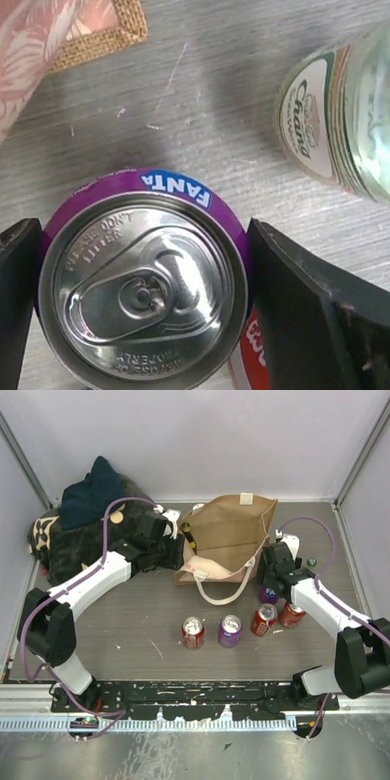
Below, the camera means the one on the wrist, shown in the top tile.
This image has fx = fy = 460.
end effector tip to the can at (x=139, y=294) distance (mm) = 27
